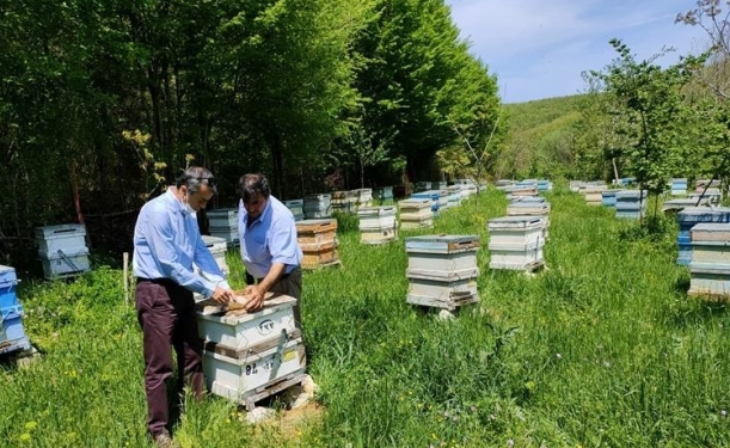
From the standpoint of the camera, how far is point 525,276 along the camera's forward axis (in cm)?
771

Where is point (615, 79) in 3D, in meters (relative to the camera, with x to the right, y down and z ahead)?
(5.27, -3.04, 10.83)

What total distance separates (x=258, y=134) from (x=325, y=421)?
13478 mm

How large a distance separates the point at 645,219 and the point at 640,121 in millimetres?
2651

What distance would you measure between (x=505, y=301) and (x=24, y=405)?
5409mm

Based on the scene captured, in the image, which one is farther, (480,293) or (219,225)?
(219,225)

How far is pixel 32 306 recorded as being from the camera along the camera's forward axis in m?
7.06

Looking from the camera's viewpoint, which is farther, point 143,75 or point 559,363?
point 143,75

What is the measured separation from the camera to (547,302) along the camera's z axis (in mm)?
6563

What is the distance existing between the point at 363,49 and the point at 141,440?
69.2ft

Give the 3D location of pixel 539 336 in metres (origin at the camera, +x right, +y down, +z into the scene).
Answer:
(1.71, 1.10, 5.06)

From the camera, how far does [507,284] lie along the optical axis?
24.4ft

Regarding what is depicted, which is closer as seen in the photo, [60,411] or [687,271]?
[60,411]

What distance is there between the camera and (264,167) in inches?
691

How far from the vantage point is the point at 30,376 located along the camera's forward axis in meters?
4.84

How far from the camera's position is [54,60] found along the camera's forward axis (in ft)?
27.0

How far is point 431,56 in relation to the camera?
83.1 feet

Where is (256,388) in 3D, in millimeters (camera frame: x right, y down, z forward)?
(-863, 1308, 4056)

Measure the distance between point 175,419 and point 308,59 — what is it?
34.0 ft

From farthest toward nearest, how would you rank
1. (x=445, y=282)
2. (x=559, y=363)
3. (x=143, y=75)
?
(x=143, y=75), (x=445, y=282), (x=559, y=363)

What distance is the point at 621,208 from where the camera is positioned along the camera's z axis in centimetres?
1385

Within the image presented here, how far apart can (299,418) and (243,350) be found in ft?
2.60

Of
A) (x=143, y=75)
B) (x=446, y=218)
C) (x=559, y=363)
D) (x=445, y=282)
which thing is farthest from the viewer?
(x=446, y=218)
